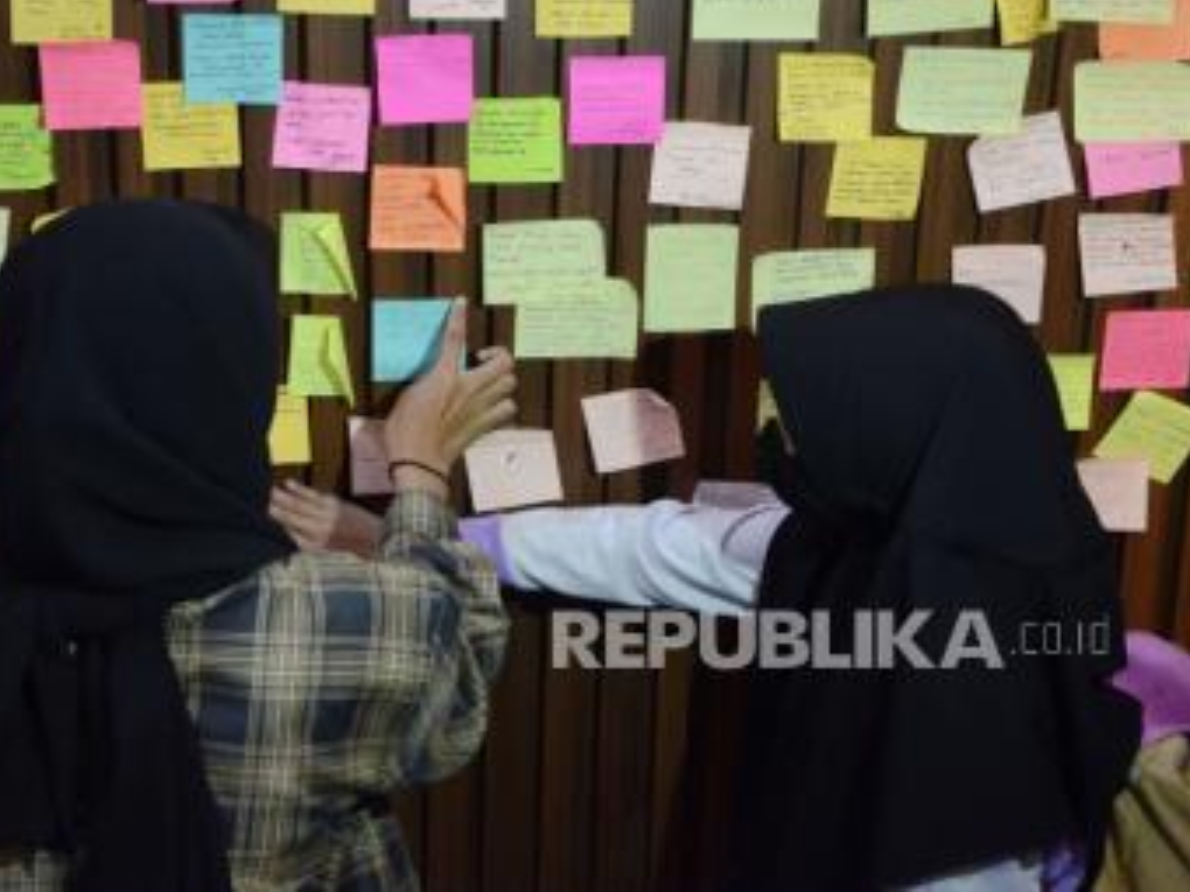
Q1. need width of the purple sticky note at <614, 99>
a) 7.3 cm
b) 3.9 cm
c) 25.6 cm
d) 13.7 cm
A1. a)

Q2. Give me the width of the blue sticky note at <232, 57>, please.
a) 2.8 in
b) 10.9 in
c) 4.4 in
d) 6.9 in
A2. a)

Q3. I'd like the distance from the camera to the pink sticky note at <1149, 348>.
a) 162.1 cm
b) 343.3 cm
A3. a)

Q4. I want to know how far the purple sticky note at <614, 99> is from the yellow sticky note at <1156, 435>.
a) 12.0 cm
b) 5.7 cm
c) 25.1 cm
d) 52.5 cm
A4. d)

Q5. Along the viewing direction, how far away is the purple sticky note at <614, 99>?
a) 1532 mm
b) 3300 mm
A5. a)

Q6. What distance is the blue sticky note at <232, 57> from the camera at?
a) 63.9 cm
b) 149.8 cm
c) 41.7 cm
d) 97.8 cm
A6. b)

